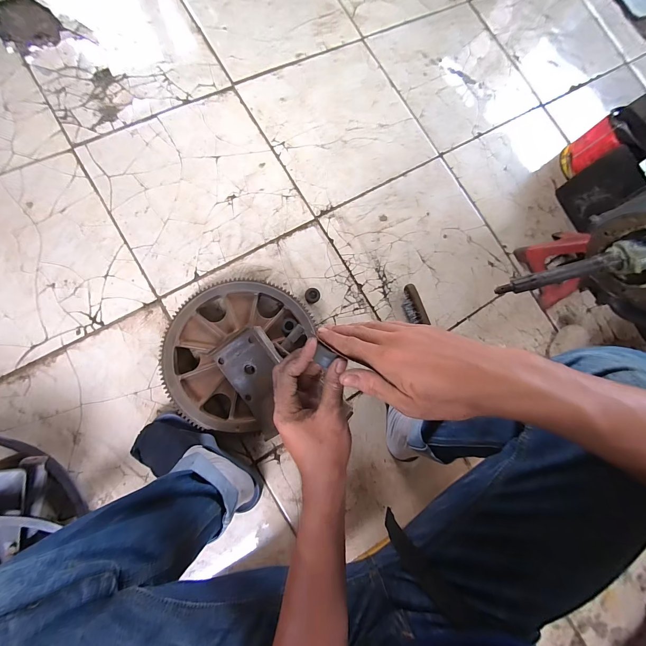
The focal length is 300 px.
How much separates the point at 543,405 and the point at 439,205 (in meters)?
0.70

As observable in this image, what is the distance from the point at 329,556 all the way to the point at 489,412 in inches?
7.28

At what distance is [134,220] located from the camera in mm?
668

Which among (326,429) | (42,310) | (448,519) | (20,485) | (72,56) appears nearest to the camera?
(326,429)

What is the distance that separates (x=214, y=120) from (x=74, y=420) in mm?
737

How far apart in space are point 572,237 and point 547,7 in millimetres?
827

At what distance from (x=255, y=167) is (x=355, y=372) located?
661 millimetres

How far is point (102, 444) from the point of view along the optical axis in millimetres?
592

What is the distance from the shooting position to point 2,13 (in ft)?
2.25

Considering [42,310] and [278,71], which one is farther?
[278,71]

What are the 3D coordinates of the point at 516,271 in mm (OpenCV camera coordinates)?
(516, -137, 790)

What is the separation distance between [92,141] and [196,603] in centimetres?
88.9

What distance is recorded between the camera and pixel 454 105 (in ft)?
2.77

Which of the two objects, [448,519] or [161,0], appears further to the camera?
[161,0]

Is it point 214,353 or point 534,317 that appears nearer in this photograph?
point 214,353

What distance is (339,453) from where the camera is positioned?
0.27 m

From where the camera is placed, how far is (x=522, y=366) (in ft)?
0.70

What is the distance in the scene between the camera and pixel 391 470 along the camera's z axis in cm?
66.3

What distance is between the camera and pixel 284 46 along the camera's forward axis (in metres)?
0.77

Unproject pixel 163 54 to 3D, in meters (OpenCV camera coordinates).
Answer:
(-0.388, -0.654, 0.722)

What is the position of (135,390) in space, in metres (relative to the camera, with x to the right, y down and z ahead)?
(-0.394, 0.141, 0.621)

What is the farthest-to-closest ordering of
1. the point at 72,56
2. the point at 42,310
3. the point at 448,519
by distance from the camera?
the point at 72,56 → the point at 42,310 → the point at 448,519

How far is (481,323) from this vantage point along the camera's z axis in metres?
0.76
